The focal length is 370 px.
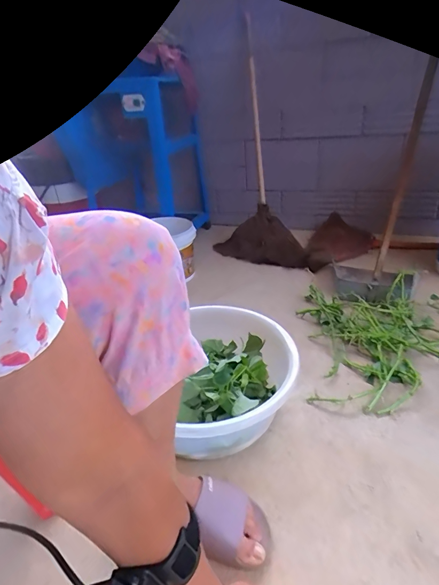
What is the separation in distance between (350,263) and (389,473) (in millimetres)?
864

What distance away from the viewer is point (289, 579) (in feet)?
1.54

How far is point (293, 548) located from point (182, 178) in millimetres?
1218

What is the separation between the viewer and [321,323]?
930 millimetres

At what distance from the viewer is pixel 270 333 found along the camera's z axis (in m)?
0.73

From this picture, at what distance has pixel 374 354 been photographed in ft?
2.66

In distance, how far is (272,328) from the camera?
73.4cm

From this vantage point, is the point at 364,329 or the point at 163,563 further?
the point at 364,329

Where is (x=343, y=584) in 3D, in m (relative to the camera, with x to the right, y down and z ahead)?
(0.154, 0.364, 0.457)

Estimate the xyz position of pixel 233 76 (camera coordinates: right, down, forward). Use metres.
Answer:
(0.054, -0.821, 1.390)

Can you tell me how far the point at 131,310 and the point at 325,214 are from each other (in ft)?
4.09

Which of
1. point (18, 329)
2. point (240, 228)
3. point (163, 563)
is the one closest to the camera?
point (18, 329)

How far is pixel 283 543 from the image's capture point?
505mm

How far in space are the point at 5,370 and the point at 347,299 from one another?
33.44 inches

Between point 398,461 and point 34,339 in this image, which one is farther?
point 398,461

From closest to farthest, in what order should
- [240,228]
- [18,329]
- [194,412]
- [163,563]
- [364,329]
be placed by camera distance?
[18,329] → [163,563] → [194,412] → [364,329] → [240,228]

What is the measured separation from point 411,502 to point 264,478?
0.21 meters

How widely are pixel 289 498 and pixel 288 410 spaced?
175mm

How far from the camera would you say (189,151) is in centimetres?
135.8

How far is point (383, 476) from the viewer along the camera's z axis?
572mm

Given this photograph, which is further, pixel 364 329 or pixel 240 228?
pixel 240 228

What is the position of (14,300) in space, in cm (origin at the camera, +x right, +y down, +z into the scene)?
(-10.3, 0.4, 18.4)

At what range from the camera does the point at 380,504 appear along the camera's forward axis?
1.767ft
